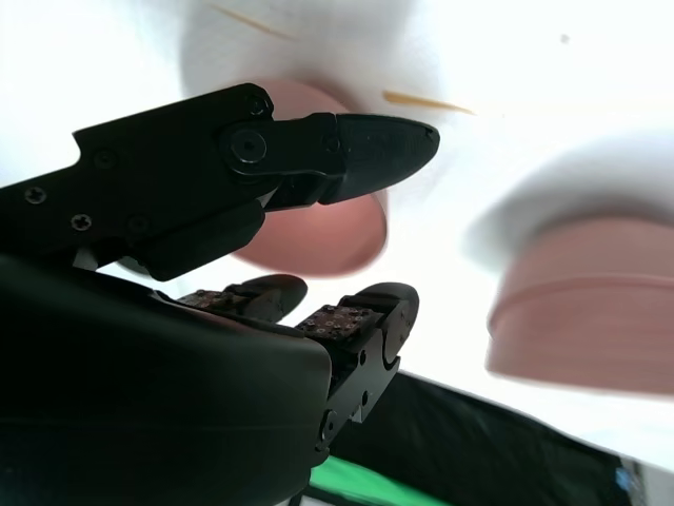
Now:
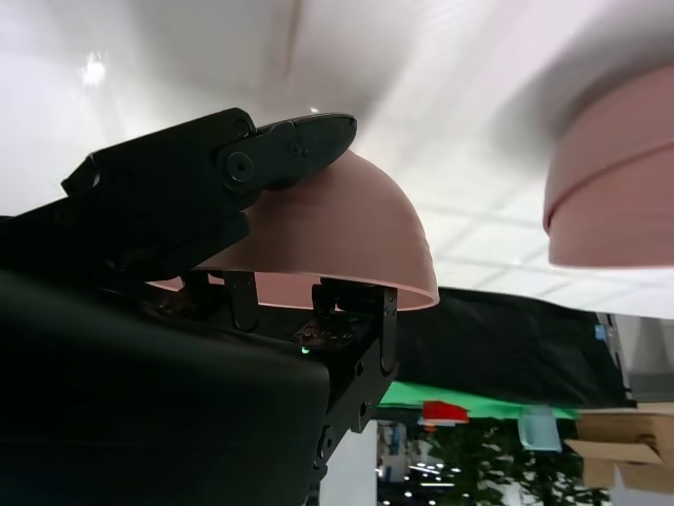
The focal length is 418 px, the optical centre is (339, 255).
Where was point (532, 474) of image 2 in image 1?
out of view
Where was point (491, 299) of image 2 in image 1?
[503, 414]
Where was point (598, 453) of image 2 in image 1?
out of view
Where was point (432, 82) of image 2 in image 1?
[408, 193]
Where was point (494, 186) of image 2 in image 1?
[473, 290]
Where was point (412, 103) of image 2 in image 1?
[393, 206]
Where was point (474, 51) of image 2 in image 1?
[440, 174]
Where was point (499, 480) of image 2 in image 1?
out of view
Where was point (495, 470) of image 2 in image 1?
out of view
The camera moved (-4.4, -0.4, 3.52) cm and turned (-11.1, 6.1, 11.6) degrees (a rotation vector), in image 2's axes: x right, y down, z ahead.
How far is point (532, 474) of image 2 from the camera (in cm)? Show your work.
In image 1: out of view, so can't triangulate
Depth ≈ 312.6 cm
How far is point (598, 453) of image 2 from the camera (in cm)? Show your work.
In image 1: out of view, so can't triangulate
Depth ≈ 182.7 cm
